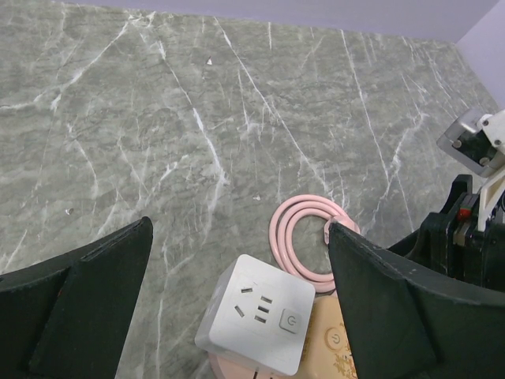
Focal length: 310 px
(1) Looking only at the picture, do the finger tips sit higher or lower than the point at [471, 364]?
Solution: Higher.
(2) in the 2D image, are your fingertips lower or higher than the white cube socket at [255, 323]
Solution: Higher.
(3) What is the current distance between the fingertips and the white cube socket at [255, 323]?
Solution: 0.075 metres.
